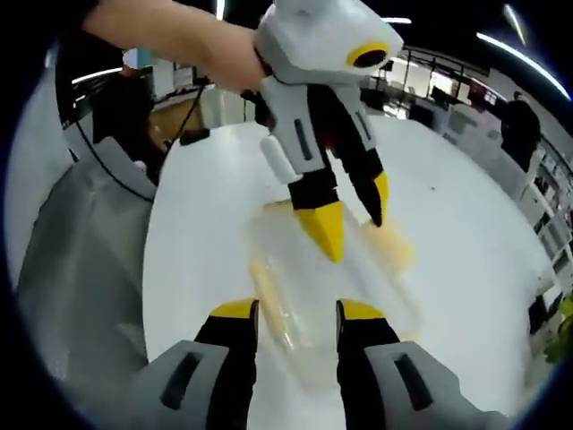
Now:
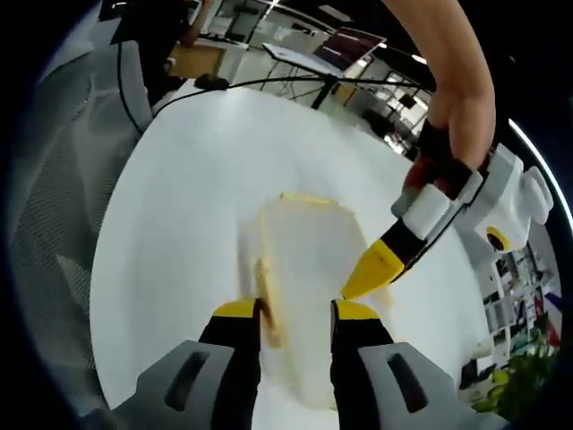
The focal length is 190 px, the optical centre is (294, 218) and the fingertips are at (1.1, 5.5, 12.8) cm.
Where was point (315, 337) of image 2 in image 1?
[323, 327]
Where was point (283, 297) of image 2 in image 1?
[286, 297]
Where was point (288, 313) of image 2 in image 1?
[293, 311]
